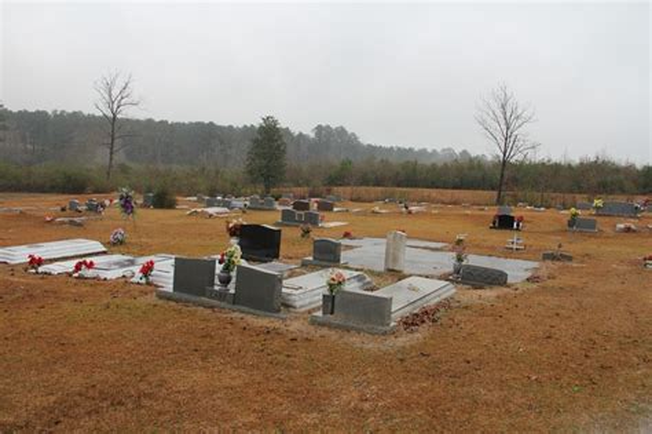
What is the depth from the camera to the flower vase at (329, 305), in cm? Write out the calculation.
Edge pixels: (328, 293), (327, 314)
Real size across the view: about 33.0 cm
Size in pixels = sqrt((328 - 327)^2 + (314 - 293)^2) = 21 px
Focal length: about 540 px
Distance = focal length * real size / size in pixels = 540 * 33.0 / 21 = 848.6 cm
